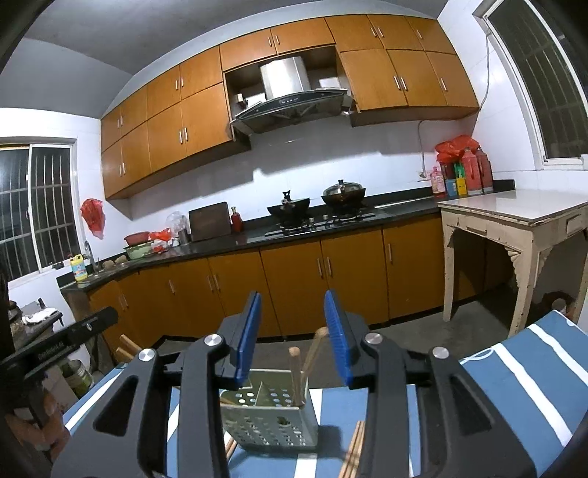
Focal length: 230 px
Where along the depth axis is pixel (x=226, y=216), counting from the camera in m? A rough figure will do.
The depth is 2.0 m.
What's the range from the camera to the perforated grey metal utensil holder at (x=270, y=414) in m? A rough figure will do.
Roughly 0.2 m.
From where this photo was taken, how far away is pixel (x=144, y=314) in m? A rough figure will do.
1.6 m or so.
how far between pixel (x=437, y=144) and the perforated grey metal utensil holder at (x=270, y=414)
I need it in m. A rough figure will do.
Straight line: 2.2 m.
